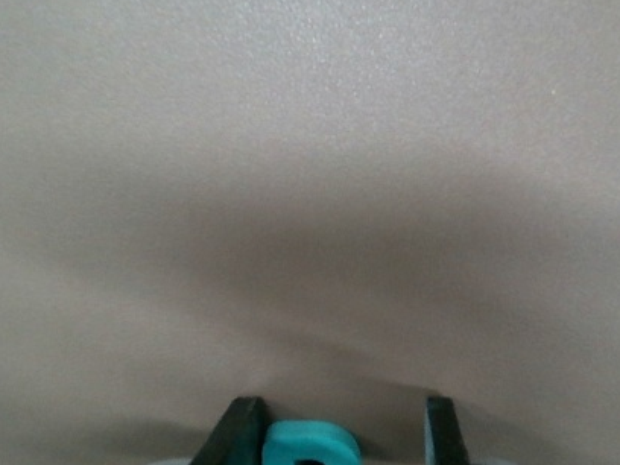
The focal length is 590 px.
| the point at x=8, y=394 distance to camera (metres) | 0.163 |
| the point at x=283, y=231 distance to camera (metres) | 0.149 |
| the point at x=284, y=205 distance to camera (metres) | 0.148 |
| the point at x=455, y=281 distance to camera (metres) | 0.148 |
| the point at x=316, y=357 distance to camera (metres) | 0.155 |
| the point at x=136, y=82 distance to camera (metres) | 0.145 |
